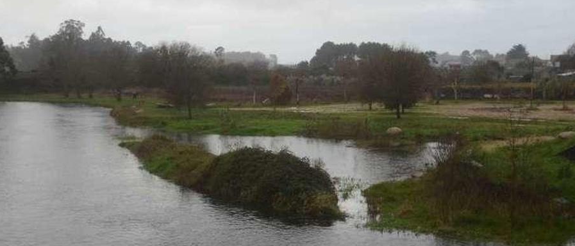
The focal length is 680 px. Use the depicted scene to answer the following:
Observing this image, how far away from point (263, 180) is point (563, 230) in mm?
8882

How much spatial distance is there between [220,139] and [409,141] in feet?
35.6

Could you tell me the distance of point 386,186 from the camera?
22.6m

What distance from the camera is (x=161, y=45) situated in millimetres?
79137

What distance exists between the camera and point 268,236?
1730cm

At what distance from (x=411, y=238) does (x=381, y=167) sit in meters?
11.1

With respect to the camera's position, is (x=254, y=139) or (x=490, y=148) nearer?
(x=490, y=148)

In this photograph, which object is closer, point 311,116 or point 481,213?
point 481,213

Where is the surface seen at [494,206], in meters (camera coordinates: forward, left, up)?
(18.42, -5.69, -2.30)

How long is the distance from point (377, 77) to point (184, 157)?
25.0 meters

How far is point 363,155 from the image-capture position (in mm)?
31561

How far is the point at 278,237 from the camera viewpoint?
1714 centimetres

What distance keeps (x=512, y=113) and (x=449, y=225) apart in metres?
34.8

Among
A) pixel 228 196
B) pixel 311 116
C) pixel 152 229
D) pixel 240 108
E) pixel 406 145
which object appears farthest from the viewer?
pixel 240 108

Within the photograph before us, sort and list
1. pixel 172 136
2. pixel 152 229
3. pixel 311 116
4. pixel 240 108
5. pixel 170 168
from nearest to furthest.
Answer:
pixel 152 229 → pixel 170 168 → pixel 172 136 → pixel 311 116 → pixel 240 108

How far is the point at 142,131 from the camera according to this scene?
4562 cm

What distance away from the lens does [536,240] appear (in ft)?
53.5

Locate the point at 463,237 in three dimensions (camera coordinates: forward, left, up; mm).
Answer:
(16704, -4395, -2869)

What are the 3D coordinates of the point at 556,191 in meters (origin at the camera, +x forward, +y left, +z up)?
(19.12, -7.70, -1.95)

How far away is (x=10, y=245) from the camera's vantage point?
16.7 m

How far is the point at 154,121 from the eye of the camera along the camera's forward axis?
5068cm

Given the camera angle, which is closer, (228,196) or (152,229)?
(152,229)

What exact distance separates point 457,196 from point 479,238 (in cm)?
277
